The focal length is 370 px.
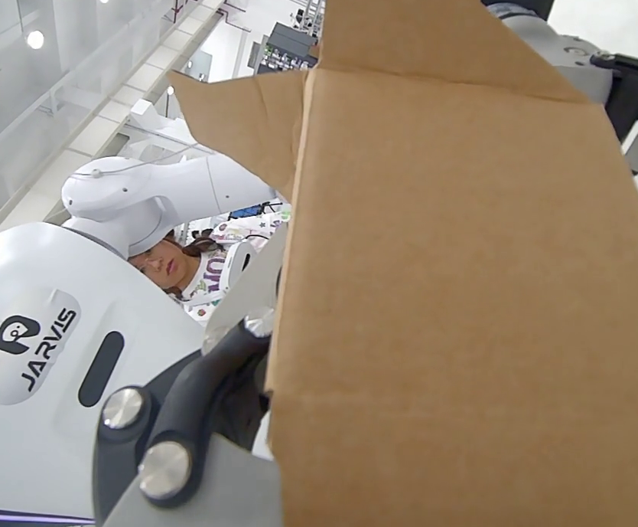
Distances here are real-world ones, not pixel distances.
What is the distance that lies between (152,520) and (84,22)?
6.710m

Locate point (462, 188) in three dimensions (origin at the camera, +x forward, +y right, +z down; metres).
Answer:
(0.079, 0.032, -0.017)

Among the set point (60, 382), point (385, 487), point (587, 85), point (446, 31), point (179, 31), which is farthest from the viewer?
point (179, 31)

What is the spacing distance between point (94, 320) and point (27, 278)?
7.5 centimetres

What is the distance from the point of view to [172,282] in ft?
3.201

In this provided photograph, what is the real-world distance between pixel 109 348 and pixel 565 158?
393mm

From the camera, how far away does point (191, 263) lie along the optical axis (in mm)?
1010

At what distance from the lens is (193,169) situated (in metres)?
0.505

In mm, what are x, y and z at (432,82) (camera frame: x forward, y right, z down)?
(90, 30, -48)

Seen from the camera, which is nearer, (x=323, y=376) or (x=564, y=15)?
(x=323, y=376)

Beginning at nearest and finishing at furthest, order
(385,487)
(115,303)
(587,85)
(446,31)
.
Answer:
(385,487)
(446,31)
(587,85)
(115,303)

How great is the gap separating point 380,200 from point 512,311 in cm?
3.3

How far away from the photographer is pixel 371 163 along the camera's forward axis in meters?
0.079

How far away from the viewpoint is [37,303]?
1.063 feet

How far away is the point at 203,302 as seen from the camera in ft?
3.230

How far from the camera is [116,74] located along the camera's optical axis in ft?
18.404

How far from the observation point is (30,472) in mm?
298

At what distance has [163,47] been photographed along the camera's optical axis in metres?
5.978

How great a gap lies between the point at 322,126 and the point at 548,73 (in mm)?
64

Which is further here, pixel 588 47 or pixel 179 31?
pixel 179 31

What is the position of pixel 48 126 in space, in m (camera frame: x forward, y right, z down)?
(4.820, -3.851, -1.915)

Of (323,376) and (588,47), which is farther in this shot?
(588,47)

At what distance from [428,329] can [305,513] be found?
0.033m
